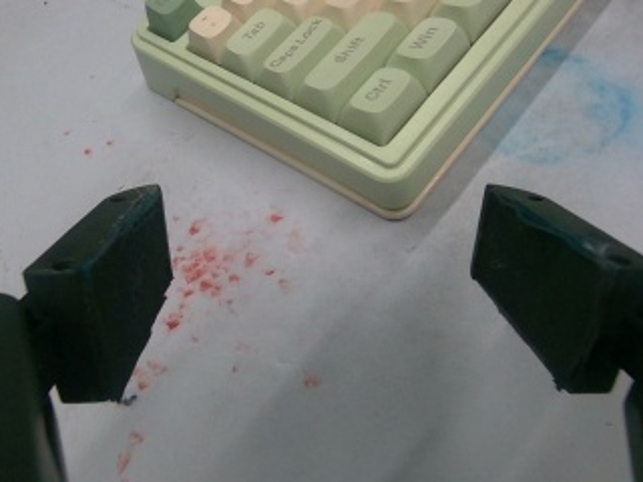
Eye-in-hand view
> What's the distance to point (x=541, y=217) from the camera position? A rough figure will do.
9 centimeters
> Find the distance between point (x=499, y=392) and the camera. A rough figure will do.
11 centimeters
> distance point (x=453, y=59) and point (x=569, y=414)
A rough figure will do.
10 centimeters
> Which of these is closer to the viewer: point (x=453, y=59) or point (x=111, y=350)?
Point (x=111, y=350)
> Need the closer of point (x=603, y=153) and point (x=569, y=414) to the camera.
Point (x=569, y=414)
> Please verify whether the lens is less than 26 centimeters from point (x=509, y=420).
Yes
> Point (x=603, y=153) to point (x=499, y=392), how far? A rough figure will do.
8 centimeters
